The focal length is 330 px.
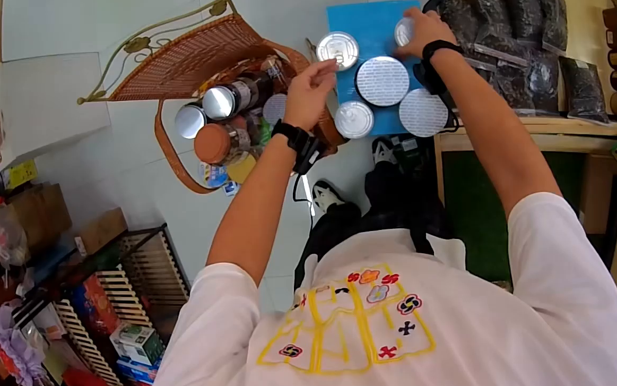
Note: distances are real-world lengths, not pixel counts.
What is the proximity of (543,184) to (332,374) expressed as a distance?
30.8 centimetres

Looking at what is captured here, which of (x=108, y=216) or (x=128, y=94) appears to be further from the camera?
(x=108, y=216)

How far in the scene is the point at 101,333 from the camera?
4.837 feet

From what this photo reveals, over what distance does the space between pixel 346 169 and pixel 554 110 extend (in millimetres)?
980

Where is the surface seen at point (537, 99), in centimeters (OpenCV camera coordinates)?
(62.9, -29.0, 72.7)

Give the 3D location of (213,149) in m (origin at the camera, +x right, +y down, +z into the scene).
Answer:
(-0.230, -0.109, 0.767)

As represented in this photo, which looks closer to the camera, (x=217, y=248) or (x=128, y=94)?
(x=217, y=248)

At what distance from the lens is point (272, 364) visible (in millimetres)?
246

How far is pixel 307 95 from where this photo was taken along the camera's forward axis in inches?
20.75

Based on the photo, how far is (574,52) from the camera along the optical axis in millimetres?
702

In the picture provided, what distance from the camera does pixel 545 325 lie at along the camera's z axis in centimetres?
18.5

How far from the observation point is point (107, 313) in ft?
5.01

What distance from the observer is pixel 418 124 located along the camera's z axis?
0.60 meters

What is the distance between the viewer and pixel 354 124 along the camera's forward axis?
726 millimetres

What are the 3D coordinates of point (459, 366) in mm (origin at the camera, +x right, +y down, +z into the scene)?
(110, 124, 194)

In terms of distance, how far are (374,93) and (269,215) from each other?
0.30 m

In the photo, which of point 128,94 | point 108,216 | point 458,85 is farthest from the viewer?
point 108,216

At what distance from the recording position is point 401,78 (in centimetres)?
56.4

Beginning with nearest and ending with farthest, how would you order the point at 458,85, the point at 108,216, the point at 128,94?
the point at 458,85, the point at 128,94, the point at 108,216

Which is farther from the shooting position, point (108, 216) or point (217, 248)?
point (108, 216)

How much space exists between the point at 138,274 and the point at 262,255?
1.94m

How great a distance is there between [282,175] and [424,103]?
31.6 centimetres

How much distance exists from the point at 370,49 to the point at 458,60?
1.151 feet
